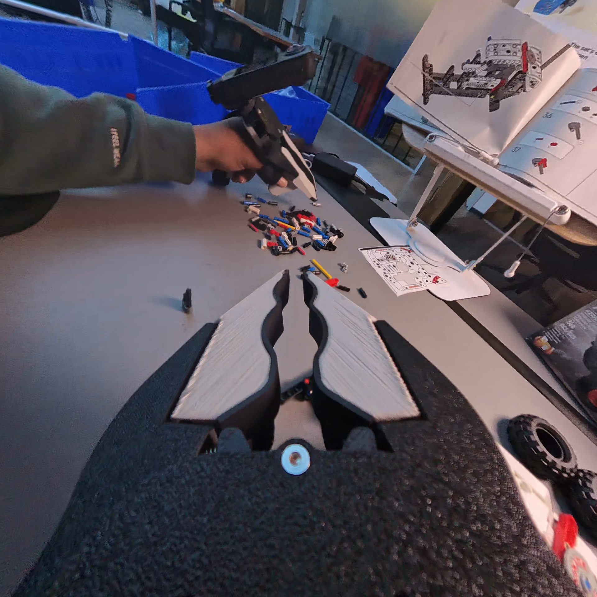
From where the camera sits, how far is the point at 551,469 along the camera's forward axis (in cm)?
22.6

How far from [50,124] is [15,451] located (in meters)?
0.277

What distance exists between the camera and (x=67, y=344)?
192 mm

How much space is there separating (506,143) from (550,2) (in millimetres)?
168

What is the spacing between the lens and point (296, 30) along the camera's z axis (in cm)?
466.9

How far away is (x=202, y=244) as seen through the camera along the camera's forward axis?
1.026ft

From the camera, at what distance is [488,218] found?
329.5 centimetres

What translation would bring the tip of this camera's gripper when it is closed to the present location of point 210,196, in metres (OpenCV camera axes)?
(-0.136, -0.143, 0.237)

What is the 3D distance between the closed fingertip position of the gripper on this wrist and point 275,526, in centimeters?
12.2

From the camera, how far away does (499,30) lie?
31.0cm

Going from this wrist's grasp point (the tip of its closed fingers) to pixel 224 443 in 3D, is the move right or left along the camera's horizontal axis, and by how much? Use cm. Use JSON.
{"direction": "left", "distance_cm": 1.7}

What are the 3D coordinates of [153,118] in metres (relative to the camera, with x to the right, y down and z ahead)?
(-0.173, -0.214, 0.297)

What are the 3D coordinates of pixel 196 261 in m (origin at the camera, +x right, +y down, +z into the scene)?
(-0.118, -0.044, 0.291)

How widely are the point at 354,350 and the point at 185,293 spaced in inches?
7.88

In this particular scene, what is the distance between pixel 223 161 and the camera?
340mm

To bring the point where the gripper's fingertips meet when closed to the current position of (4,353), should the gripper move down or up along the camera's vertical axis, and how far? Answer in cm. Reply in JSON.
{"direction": "down", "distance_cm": 5.3}

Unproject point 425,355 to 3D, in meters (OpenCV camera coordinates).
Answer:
(0.154, 0.069, 0.303)

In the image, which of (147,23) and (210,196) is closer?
(210,196)

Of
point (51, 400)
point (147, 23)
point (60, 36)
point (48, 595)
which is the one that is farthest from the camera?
point (147, 23)

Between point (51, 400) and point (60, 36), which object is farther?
point (60, 36)

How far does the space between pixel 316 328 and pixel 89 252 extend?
0.270 meters

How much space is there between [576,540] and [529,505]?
31 mm

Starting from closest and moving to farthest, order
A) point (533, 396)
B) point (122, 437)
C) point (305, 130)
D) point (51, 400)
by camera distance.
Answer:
point (122, 437), point (51, 400), point (533, 396), point (305, 130)

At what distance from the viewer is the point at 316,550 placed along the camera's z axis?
0.133ft

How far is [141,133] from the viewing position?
283 millimetres

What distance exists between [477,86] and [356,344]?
0.444 m
